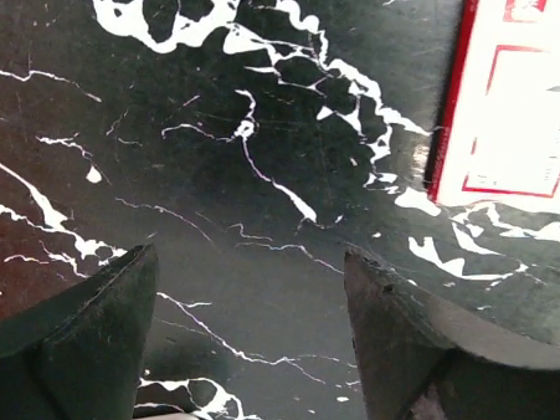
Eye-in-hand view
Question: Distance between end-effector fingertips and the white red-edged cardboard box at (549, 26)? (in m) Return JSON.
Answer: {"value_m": 0.102}

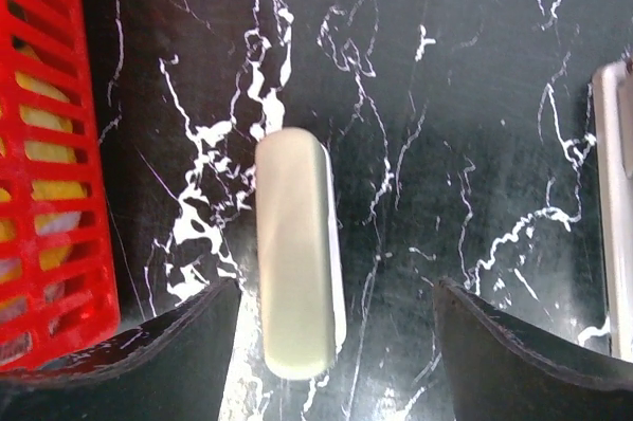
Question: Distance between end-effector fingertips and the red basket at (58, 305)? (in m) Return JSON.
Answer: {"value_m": 0.120}

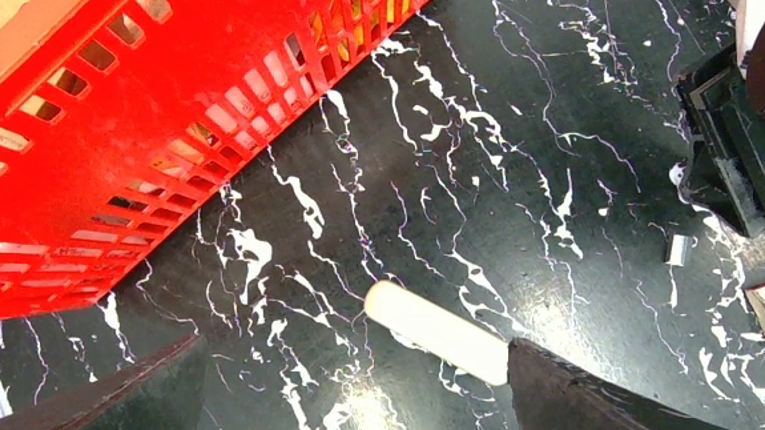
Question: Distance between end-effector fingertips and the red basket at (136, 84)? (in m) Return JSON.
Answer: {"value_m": 0.170}

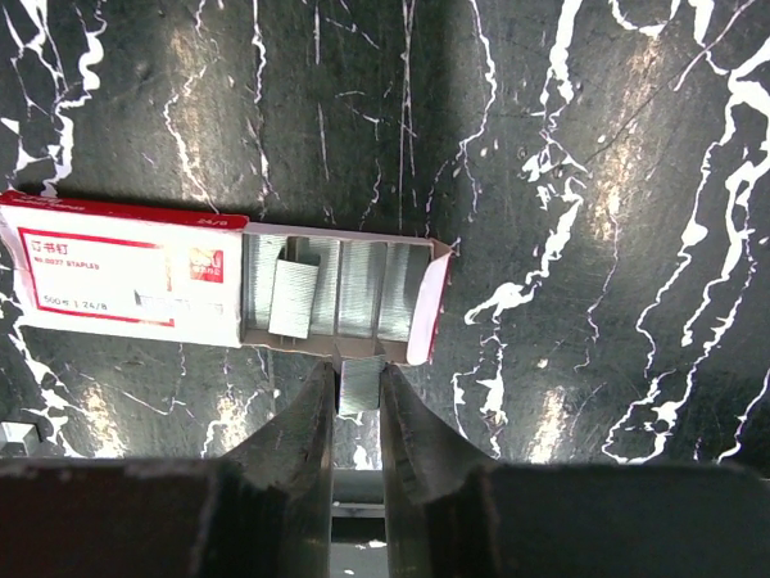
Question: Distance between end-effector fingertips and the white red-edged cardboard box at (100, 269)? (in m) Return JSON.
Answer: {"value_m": 0.081}

